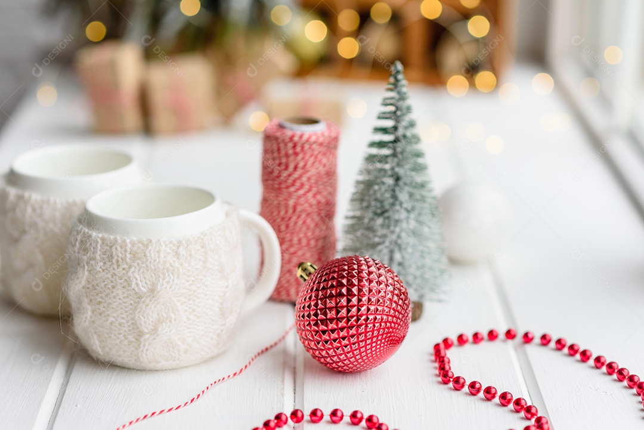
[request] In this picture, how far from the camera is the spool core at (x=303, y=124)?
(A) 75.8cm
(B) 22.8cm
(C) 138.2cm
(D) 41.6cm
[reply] A
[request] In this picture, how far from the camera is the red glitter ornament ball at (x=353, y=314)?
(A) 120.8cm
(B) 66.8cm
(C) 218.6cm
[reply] B
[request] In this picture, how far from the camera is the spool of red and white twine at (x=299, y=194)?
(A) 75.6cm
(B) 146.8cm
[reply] A
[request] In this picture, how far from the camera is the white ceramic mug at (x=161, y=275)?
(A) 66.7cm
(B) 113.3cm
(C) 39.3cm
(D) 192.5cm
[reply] A
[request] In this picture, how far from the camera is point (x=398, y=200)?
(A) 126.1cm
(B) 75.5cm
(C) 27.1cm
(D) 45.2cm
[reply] B
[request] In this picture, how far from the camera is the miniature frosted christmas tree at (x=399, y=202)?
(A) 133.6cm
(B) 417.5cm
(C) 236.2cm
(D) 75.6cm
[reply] D
